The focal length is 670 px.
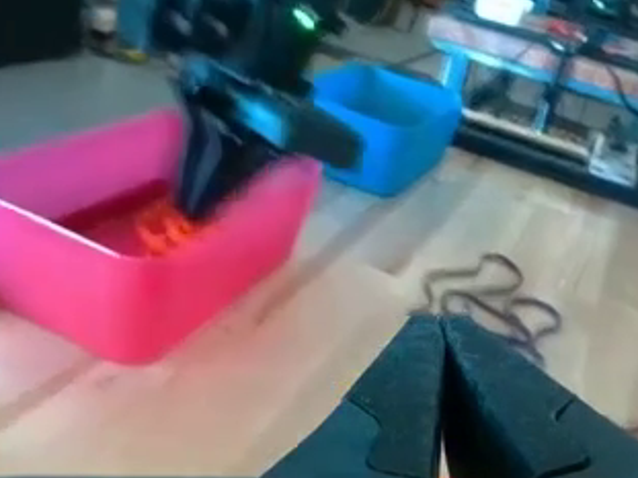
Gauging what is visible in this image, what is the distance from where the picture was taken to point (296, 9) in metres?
0.348

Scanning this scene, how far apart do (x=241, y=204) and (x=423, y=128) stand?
0.227 m

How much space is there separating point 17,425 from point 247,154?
178mm

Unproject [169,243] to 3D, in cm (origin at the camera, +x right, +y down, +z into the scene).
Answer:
(-9.4, 0.2, 43.7)

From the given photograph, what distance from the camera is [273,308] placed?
0.400 m

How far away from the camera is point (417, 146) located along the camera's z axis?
580 millimetres

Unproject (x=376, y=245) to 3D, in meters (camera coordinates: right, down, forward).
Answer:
(0.044, 0.004, 0.498)

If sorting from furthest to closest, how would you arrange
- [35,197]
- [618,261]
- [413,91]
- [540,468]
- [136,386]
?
1. [413,91]
2. [618,261]
3. [35,197]
4. [136,386]
5. [540,468]

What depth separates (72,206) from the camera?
42.2cm

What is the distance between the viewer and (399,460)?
60 mm

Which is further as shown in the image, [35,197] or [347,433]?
[35,197]

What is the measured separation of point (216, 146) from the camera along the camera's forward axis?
378mm

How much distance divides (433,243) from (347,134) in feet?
0.697

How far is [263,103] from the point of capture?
321 millimetres

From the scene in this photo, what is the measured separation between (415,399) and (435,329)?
2.6 centimetres

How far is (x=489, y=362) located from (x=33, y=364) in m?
0.290

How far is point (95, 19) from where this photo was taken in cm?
387.7

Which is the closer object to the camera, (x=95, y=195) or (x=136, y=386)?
(x=136, y=386)

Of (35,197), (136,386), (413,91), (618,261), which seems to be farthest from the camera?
(413,91)

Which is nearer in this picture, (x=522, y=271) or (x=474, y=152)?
(x=522, y=271)

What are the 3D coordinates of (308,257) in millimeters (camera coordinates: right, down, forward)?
(-6, 13, 464)

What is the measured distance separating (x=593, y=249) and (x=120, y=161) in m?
0.393

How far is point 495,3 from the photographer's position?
5.985 ft
